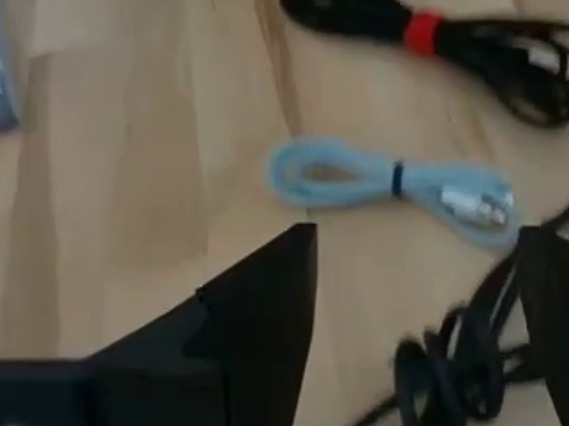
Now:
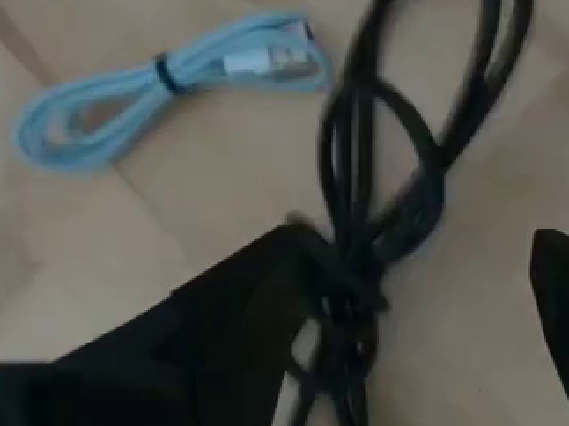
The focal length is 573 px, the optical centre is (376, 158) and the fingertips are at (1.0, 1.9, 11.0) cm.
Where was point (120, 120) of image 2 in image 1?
[340, 186]
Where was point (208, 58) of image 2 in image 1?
[433, 183]
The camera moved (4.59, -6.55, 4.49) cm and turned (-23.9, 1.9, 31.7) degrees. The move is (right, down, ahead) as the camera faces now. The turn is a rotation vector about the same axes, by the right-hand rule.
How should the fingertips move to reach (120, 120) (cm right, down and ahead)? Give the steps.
In image 1: (340, 186)
Lens distortion: small
Without the rotation = (340, 186) rotated by (23.9, -1.9, -31.7) degrees = (272, -28)
Disparity in x = 272 − 120 = 152 px
Pixels from centre = 272 − 376 = -104 px
Depth = (focal length × move right − pixels from centre × move ahead) / disparity = (573 × 4.59 − (-104) × 4.49) / 152 = (2630.07 − (-466.96)) / 152 = 3097.03 / 152 = 20.4 cm
Right of the camera = (x − centre x) × depth / focal length = (120 − 376) × 20.4 / 573 = -9.1 cm
Down from the camera = (y − centre y) × depth / focal length = (120 − 158) × 20.4 / 573 = -1.4 cm
Offset = (right, down, depth) − fingertips = (-9.1, -1.4, 20.4) − (1.0, 1.9, 11.0) = (-10.1, -3.3, 9.4) cm
Between the fingers? no
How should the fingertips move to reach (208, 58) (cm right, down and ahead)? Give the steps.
In image 1: (433, 183)
Lens distortion: small
Without the rotation = (433, 183) rotated by (23.9, -1.9, -31.7) degrees = (355, -86)
Disparity in x = 355 − 208 = 147 px
Pixels from centre = 355 − 376 = -21 px
Depth = (focal length × move right − pixels from centre × move ahead) / disparity = (573 × 4.59 − (-21) × 4.49) / 147 = (2630.07 − (-94.29)) / 147 = 2724.36 / 147 = 18.5 cm
Right of the camera = (x − centre x) × depth / focal length = (208 − 376) × 18.5 / 573 = -5.4 cm
Down from the camera = (y − centre y) × depth / focal length = (58 − 158) × 18.5 / 573 = -3.2 cm
Offset = (right, down, depth) − fingertips = (-5.4, -3.2, 18.5) − (1.0, 1.9, 11.0) = (-6.4, -5.1, 7.5) cm
Between the fingers? no
